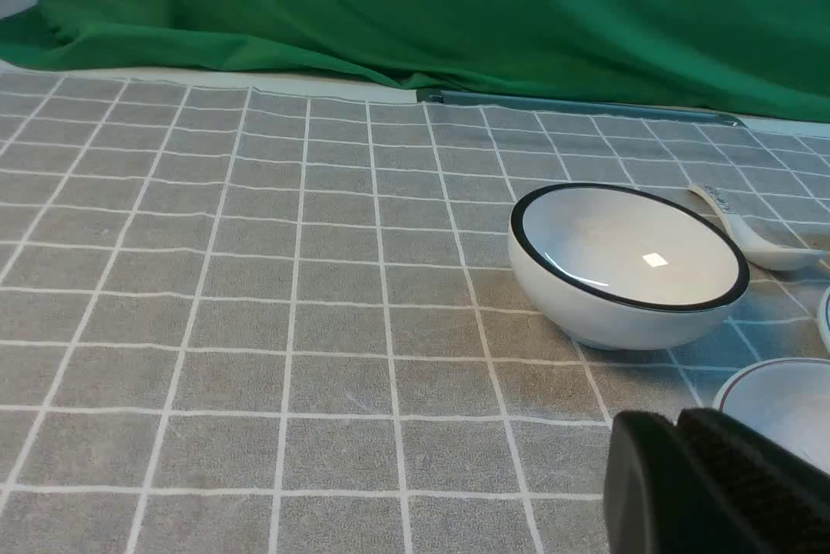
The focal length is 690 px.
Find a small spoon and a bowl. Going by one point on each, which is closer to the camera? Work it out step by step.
Small spoon: pixel (780, 258), depth ≈ 42.6 cm
Bowl: pixel (629, 268), depth ≈ 37.1 cm
Compare the depths: 37.1 < 42.6
Closer: bowl
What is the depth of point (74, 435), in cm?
27.4
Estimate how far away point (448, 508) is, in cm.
26.6
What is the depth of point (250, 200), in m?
0.433
